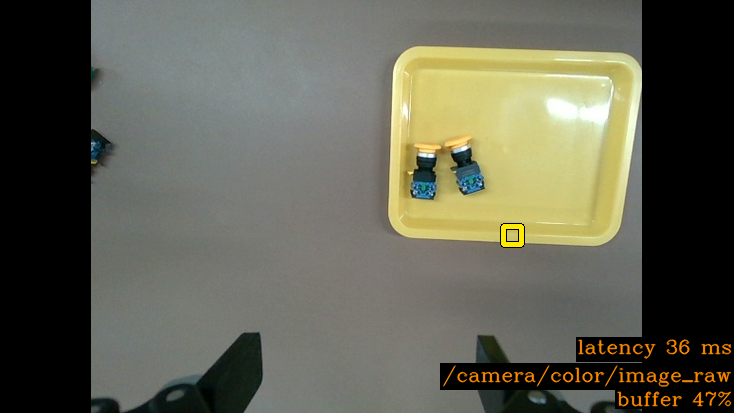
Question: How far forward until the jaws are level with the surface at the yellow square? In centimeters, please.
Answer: 37.2 centimetres

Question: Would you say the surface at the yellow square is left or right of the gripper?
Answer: Right

